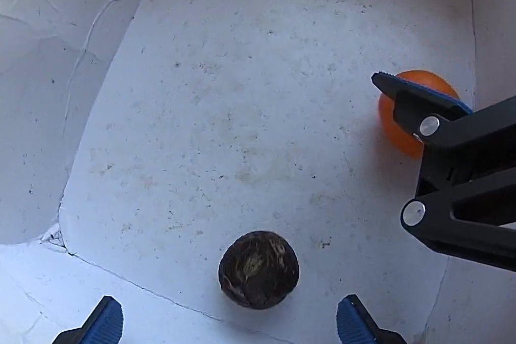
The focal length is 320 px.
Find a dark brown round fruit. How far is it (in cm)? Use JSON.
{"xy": [258, 270], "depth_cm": 13.6}
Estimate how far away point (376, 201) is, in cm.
15.2
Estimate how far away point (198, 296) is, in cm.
16.9
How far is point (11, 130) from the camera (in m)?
0.135
